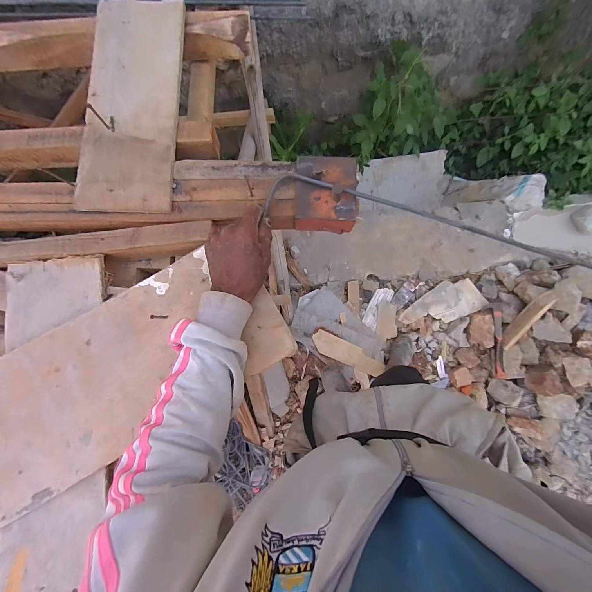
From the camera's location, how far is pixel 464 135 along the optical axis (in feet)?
5.265

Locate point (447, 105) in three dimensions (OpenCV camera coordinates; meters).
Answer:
(0.773, -0.969, 1.480)

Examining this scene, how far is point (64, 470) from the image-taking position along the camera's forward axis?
0.389 meters

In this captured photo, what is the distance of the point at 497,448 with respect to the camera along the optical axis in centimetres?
42.9

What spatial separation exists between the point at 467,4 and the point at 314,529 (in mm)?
1717

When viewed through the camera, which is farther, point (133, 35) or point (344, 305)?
point (344, 305)

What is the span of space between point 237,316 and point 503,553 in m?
0.304

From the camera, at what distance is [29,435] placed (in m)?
0.396

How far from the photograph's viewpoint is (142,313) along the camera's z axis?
1.375 ft

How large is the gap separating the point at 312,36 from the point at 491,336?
1.519 meters

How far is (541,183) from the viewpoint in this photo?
4.544ft

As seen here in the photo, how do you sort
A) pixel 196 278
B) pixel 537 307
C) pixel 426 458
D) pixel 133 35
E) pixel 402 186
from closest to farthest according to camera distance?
pixel 426 458 → pixel 196 278 → pixel 133 35 → pixel 537 307 → pixel 402 186

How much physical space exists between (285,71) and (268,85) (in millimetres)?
115

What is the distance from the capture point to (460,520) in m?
0.213

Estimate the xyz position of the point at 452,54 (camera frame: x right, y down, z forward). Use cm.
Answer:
(68.2, -105.7, 127.1)

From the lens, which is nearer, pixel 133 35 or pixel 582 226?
pixel 133 35

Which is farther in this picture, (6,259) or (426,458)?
(6,259)

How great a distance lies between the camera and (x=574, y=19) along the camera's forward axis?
1091 millimetres

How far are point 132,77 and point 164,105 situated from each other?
77 millimetres

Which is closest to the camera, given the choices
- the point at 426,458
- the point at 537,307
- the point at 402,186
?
the point at 426,458

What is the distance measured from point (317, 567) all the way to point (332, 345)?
1.205 meters

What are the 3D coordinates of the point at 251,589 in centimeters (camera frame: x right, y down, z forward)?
(-3.0, 19.7, 19.4)

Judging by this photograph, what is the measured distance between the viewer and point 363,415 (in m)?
0.439
